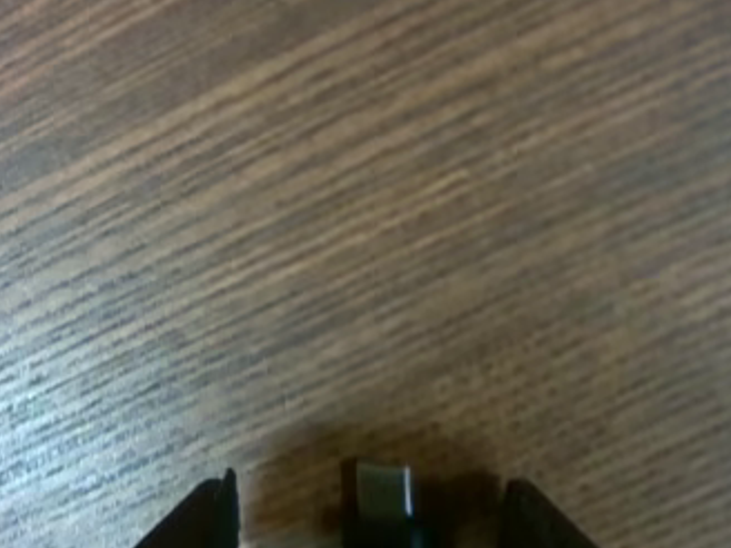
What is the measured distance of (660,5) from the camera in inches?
3.84

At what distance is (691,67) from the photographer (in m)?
0.097

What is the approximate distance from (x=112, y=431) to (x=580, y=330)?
7.0 centimetres

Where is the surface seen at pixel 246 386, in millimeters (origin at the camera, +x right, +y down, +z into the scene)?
(-17, 16, 106)

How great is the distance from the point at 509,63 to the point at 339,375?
0.050 metres

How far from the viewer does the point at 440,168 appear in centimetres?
10.2

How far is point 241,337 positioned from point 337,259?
0.71 inches

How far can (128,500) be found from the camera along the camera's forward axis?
108 mm

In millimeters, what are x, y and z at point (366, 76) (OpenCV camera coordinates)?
(0, -28, 103)

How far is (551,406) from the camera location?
0.100m

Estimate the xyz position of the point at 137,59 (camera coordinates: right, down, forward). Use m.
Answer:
(-0.034, -0.032, 0.107)

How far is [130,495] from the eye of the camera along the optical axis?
10.8cm

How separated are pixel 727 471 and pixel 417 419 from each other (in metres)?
0.042

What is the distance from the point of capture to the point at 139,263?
4.23 inches

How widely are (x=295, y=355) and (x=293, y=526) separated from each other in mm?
25

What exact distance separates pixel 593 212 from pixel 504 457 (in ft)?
0.118

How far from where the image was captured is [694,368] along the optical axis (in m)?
0.098

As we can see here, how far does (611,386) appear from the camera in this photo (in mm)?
99
